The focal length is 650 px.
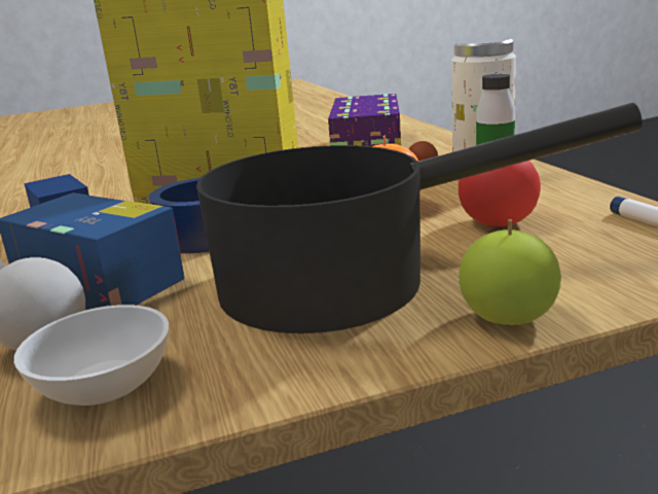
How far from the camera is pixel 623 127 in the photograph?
48.7cm

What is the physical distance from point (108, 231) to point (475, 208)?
321 mm

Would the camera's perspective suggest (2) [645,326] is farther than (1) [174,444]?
Yes

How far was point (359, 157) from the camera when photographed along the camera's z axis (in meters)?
0.569

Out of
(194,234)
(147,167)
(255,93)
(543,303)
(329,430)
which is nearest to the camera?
(329,430)

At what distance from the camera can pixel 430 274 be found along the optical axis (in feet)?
1.760

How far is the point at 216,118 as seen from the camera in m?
0.683

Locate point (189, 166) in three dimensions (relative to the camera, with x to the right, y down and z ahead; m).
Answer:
(-0.152, -0.088, 0.712)

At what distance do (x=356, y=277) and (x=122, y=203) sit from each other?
23.7 centimetres

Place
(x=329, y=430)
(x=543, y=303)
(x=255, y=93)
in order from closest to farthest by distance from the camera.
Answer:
(x=329, y=430) → (x=543, y=303) → (x=255, y=93)

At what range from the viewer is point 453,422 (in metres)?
1.818

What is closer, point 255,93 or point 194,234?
point 194,234

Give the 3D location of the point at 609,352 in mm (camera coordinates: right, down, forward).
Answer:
(186, 70, 435)

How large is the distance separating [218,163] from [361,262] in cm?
30.8

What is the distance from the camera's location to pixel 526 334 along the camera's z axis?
0.435m

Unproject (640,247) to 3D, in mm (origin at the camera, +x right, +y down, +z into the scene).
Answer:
(262, 0, 552)

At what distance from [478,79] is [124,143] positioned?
0.409 metres

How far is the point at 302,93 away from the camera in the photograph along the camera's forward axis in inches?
60.25

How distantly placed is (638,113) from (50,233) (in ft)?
1.502

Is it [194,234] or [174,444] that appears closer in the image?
[174,444]

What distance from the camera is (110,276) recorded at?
0.500m

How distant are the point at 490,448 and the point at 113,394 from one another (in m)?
1.498

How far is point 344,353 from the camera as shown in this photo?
1.417 ft
